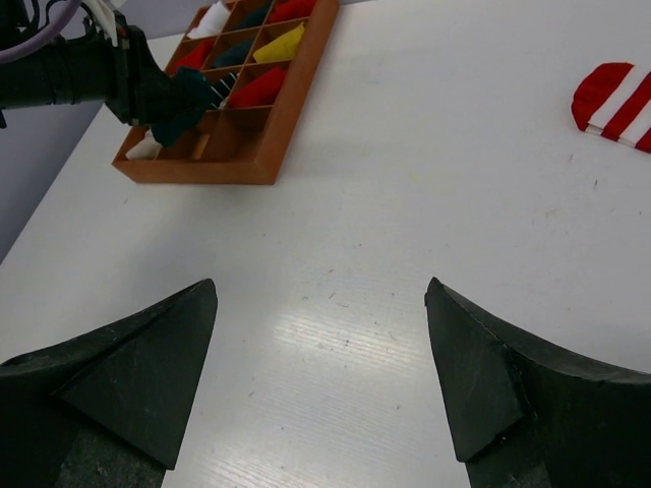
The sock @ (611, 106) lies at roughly 37.5 cm from the camera.
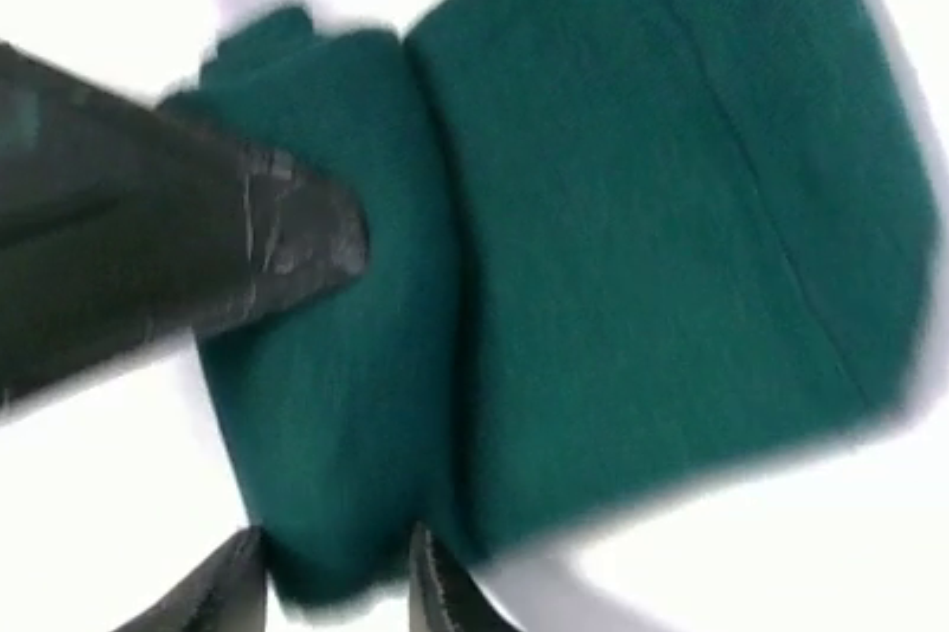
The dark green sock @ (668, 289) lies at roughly 12.7 cm from the camera.
